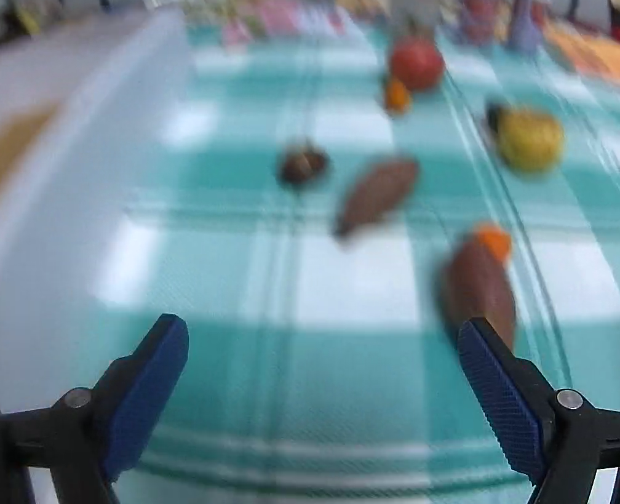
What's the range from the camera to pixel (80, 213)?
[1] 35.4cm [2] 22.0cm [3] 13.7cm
2
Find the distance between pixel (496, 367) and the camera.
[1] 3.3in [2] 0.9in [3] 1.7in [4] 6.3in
1
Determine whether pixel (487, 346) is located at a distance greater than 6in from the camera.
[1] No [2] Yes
1
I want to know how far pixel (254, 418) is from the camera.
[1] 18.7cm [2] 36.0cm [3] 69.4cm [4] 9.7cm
1
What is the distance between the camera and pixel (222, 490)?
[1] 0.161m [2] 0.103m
1
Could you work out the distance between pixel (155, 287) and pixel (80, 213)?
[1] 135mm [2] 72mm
2
